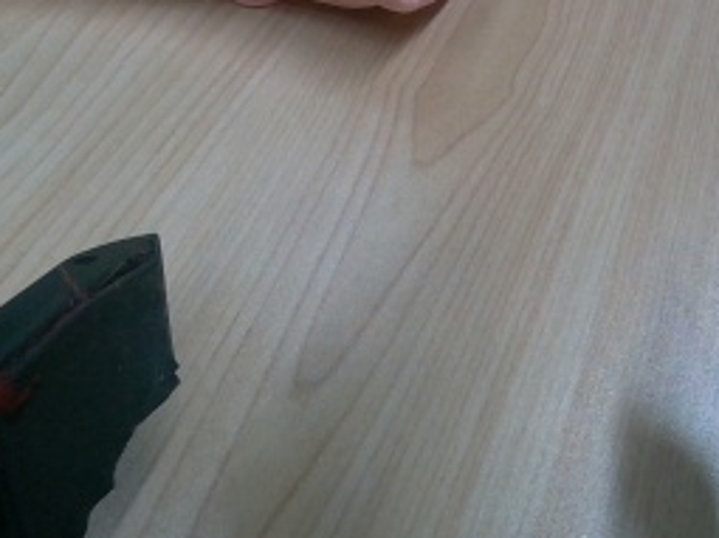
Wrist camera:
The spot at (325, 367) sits 11.7 cm from the camera.
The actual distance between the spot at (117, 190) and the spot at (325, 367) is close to 7.0 cm.
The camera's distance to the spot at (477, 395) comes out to 11.1 cm.
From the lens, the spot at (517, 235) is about 12.8 cm away.
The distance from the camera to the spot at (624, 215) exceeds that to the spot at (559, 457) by 2.5 cm.
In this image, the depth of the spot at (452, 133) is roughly 14.5 cm.
